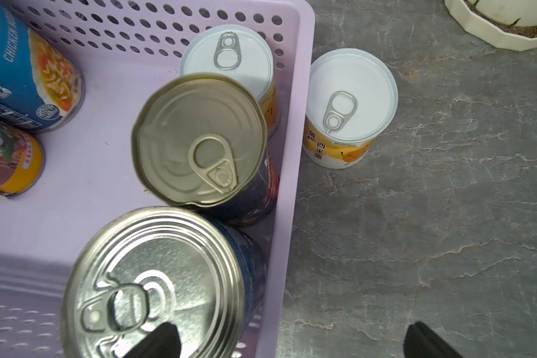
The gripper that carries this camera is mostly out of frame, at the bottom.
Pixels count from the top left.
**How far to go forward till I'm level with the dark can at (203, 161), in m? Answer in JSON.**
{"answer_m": 0.064}

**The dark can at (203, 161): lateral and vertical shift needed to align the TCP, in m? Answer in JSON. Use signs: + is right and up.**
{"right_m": -0.048, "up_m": 0.047}

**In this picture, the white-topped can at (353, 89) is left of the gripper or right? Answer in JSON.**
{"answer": "right"}

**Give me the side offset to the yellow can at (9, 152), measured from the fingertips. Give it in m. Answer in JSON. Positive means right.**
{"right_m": -0.249}

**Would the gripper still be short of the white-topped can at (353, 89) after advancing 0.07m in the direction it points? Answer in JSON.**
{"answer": true}

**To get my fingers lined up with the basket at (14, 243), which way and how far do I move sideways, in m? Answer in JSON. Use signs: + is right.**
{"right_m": -0.262}

